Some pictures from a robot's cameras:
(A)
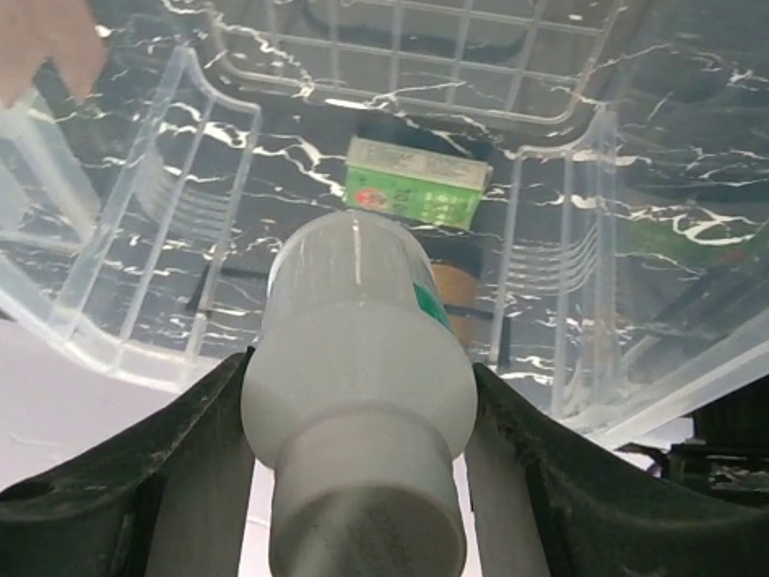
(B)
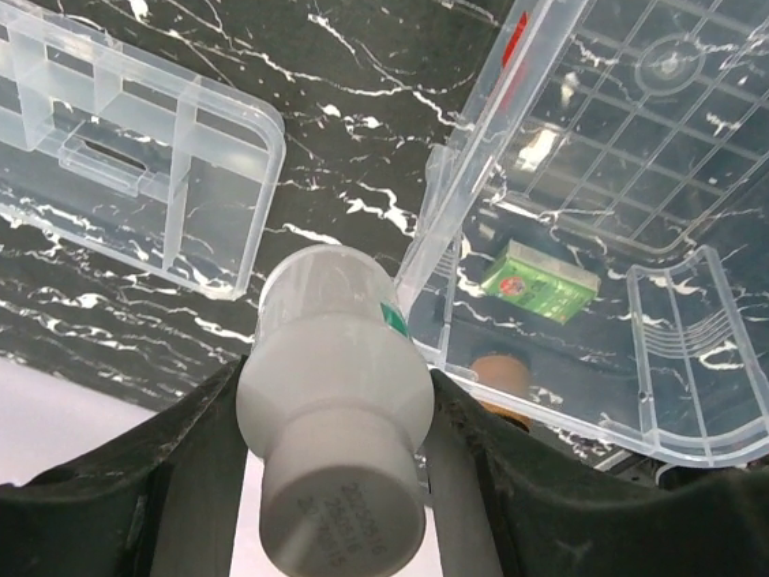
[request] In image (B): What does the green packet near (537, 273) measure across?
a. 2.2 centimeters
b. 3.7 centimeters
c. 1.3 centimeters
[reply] b
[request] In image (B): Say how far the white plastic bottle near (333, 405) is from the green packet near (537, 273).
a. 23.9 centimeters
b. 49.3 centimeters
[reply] a
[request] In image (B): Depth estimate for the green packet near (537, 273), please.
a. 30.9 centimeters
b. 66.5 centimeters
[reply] a
